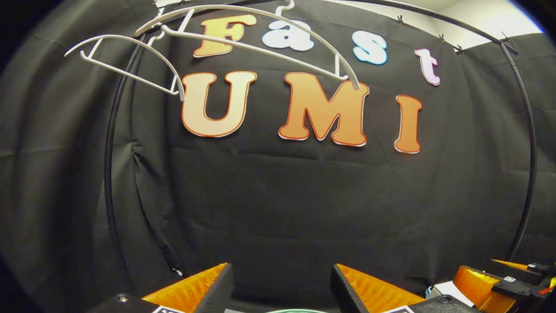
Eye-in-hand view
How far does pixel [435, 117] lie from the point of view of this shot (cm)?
72.4 centimeters
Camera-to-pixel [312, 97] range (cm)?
74.4 centimeters
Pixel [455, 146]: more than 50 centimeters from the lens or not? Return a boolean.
true
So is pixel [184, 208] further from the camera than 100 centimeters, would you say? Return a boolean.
false
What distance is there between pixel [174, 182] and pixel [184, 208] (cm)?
13.2 centimeters
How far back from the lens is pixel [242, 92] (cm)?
74.9 centimeters
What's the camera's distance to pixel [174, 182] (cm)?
78.0 centimeters
